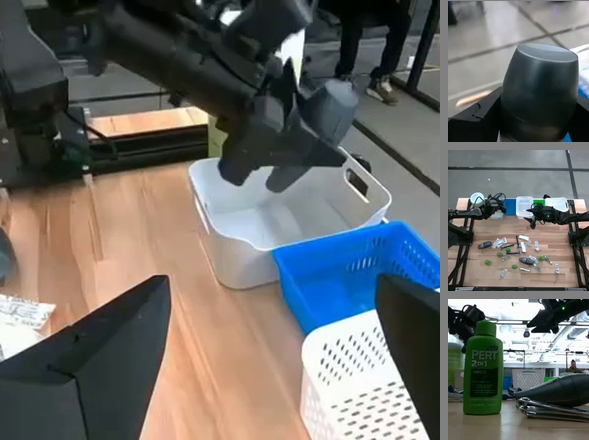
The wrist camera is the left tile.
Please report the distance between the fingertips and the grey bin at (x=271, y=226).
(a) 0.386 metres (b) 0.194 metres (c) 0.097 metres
a
